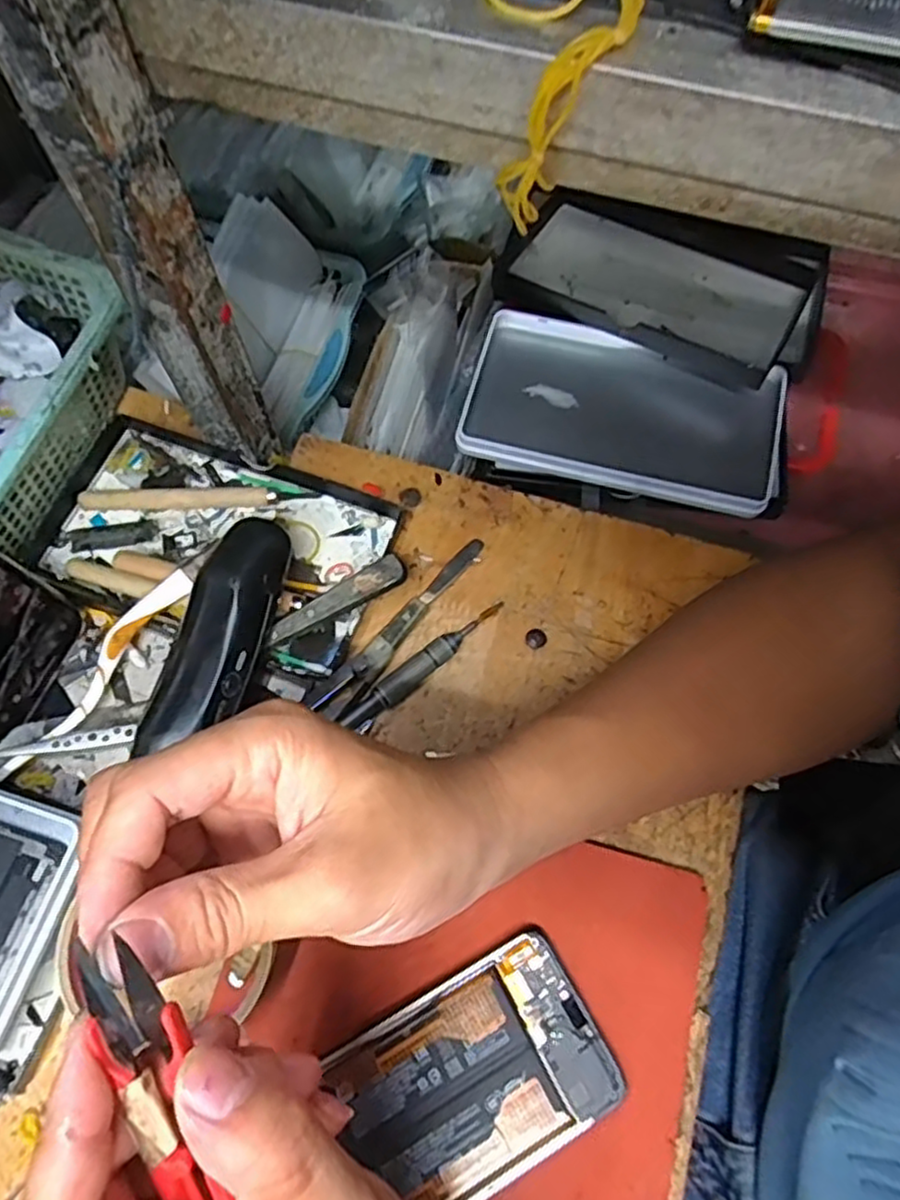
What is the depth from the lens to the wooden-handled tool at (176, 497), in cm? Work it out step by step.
Edges: (77, 501), (276, 497)
Real size parallel to the image plane ~ 11.2 cm
Size in pixels = sqrt((276 - 77)**2 + (501 - 497)**2) = 199 px
Focal length ~ 720 px
Distance from the camera = focal length * real size / size in pixels = 720 * 11.2 / 199 = 40.5 cm
